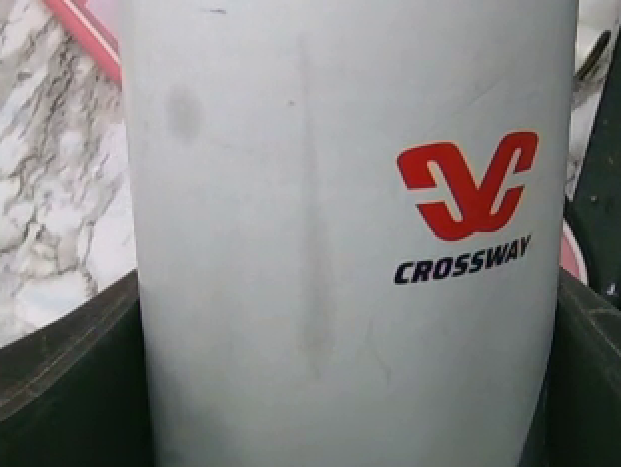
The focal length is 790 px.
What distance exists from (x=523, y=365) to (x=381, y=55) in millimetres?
48

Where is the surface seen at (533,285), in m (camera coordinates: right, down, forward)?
(0.029, 0.007, 0.101)

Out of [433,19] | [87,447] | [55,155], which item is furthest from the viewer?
[55,155]

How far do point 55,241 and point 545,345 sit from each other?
30.5 centimetres

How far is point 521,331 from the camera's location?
4.00 inches

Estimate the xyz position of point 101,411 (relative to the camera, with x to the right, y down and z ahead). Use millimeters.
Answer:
(-27, 23, 107)

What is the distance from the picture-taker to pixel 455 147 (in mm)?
86

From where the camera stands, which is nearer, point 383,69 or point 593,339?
point 383,69

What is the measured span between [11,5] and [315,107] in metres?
0.38

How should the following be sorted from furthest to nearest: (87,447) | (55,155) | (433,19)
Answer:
(55,155)
(87,447)
(433,19)

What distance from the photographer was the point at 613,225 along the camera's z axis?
34.4 centimetres

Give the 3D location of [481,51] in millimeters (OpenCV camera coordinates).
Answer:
(19, -20, 84)

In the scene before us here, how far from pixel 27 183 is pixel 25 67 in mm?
63

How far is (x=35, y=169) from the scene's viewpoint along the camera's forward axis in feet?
1.27

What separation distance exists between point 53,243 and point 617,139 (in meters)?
0.27

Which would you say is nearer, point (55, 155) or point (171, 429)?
point (171, 429)

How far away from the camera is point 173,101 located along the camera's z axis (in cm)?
9.1

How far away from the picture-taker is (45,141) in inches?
15.40

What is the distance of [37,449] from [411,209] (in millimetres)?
48

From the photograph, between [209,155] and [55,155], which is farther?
[55,155]

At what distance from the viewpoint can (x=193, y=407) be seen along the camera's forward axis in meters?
0.10

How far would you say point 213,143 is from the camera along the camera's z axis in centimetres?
8.9

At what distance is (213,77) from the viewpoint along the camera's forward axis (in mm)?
86
